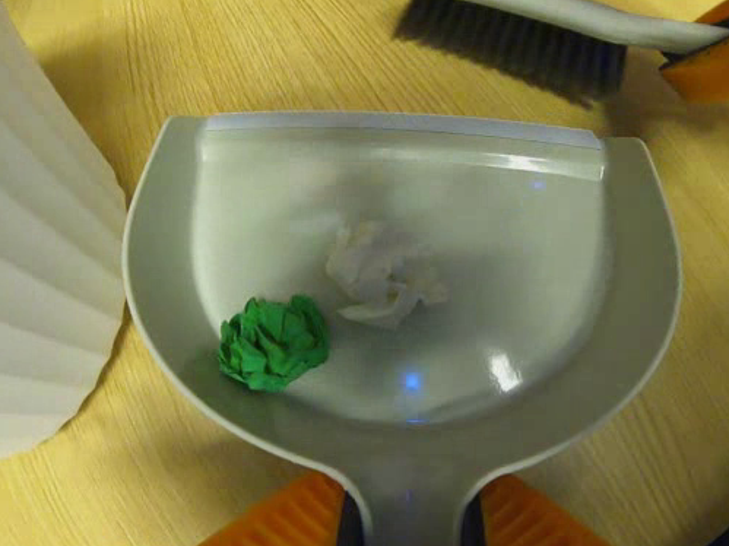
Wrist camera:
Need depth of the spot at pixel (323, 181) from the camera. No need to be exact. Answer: 176 mm
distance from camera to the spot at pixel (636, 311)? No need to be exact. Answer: 140 mm
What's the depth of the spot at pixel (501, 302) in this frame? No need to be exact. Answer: 164 mm
